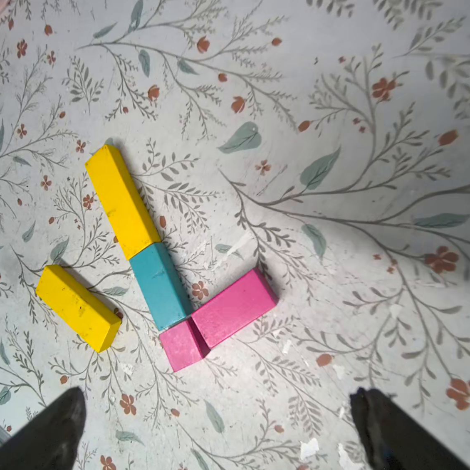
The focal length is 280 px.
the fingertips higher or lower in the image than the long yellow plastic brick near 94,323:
lower
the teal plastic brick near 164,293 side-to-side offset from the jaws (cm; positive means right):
-5
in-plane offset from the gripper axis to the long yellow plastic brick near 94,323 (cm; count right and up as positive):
[-12, -8]
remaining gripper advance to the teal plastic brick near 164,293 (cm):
12
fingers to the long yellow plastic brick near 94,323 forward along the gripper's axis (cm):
13
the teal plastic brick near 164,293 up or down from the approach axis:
down
